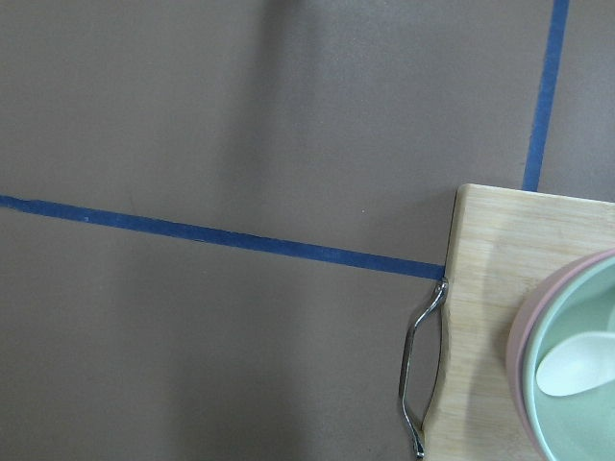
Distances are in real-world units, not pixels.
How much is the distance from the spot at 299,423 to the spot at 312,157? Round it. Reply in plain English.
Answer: ~18 cm
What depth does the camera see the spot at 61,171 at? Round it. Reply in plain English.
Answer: About 30 cm from the camera.
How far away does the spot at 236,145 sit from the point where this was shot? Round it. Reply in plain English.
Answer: 30 cm.
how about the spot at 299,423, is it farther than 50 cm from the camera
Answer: No
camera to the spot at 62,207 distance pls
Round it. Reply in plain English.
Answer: 30 cm.
